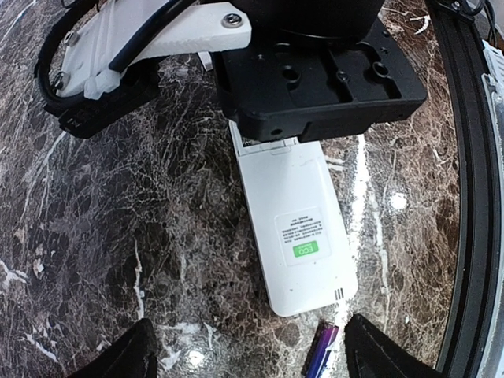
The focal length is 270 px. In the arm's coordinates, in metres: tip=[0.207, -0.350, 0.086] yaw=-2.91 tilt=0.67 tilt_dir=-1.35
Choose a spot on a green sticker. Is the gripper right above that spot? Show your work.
Green sticker: at (307, 248)
Spot straight below the gripper: (250, 303)
Error right in the image ≈ 0.034 m
Error up in the image ≈ 0.034 m
Image right, in the arm's axes = (cos(yaw), sin(yaw)) = (cos(-2.91), sin(-2.91)) = (-0.973, -0.230)
Image up, in the arm's axes = (-sin(yaw), cos(yaw)) = (0.230, -0.973)
Move = error right * image right + error up * image up = 0.034 * (-0.973, -0.230) + 0.034 * (0.230, -0.973) = (-0.025, -0.041) m
Goal = tip + move = (0.207, -0.350) + (-0.025, -0.041) = (0.182, -0.391) m
Length of the move = sqrt((-0.025)^2 + (-0.041)^2) = 0.048 m
Lined up (within 0.02 m)? 0.048 >= 0.02, so no
